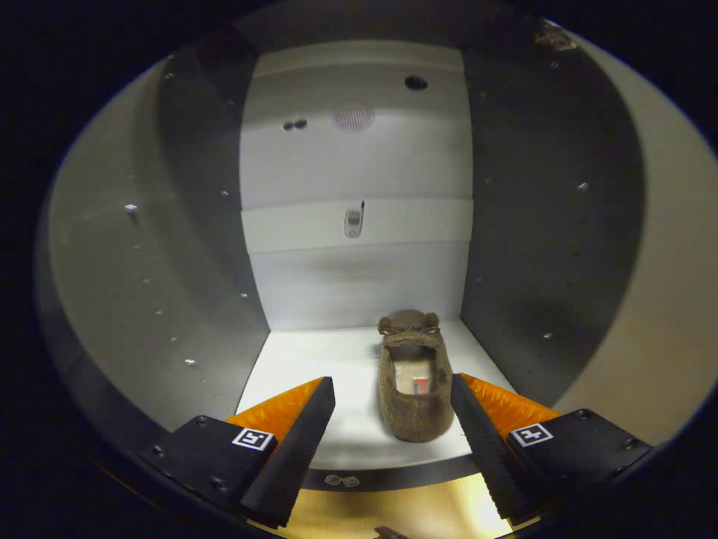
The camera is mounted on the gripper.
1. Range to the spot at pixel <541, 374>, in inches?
6.7 in
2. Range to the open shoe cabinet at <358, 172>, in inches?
12.3 in
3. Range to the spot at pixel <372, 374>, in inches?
10.9 in
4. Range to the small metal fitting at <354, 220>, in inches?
13.2 in
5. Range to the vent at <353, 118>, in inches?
11.2 in
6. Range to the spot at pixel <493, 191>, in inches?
10.1 in
